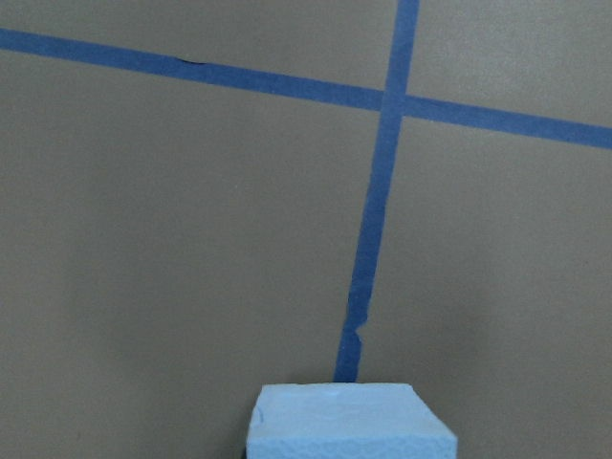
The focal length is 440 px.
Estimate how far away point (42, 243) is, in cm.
20.4
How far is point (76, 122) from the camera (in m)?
0.208
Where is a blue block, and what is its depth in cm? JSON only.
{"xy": [338, 420], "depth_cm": 14.7}
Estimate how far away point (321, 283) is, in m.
0.202
